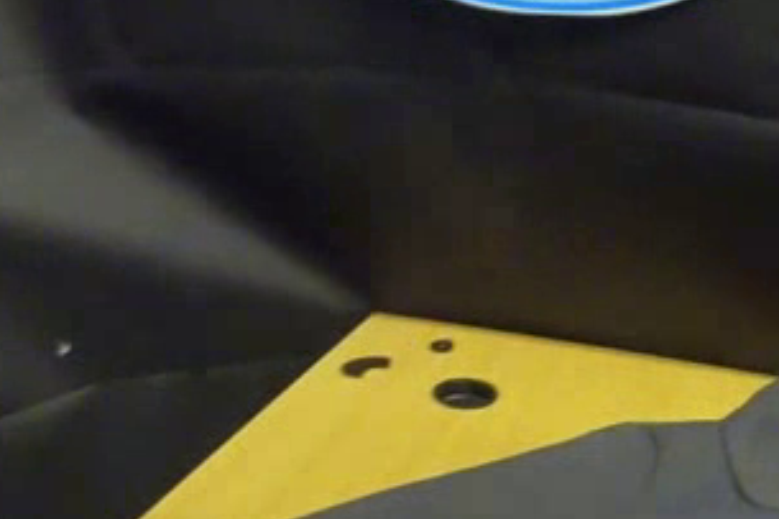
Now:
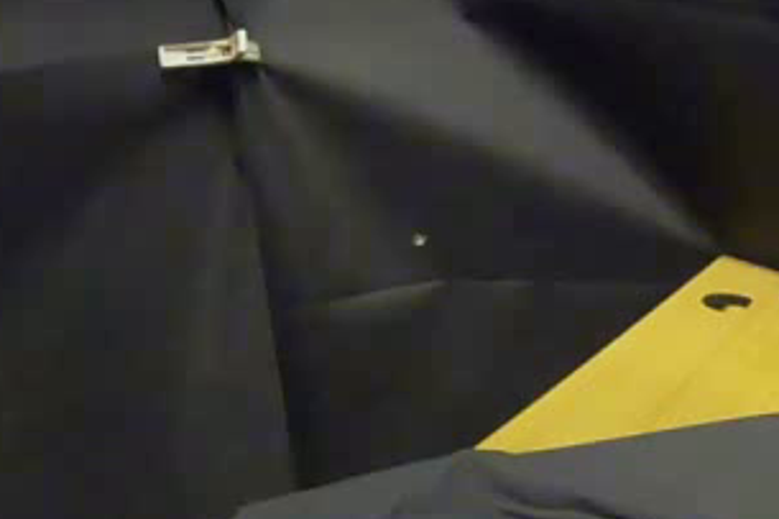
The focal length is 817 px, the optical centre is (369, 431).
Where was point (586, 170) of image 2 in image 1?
[214, 250]
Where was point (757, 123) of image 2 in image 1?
[369, 177]
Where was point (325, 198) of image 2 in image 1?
out of view
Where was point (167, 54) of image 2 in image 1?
out of view
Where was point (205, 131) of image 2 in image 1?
out of view
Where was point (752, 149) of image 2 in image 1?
[370, 203]
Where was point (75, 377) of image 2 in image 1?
out of view
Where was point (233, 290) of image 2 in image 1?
out of view
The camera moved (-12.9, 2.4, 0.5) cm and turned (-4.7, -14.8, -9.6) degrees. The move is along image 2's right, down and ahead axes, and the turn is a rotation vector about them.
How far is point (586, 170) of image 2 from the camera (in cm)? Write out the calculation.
Same point in image 1: (214, 250)
Lens distortion: too large to triangulate
Estimated depth: about 74.8 cm
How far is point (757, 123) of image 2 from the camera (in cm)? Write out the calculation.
Same point in image 1: (369, 177)
Lens distortion: too large to triangulate
Estimated depth: about 61.9 cm
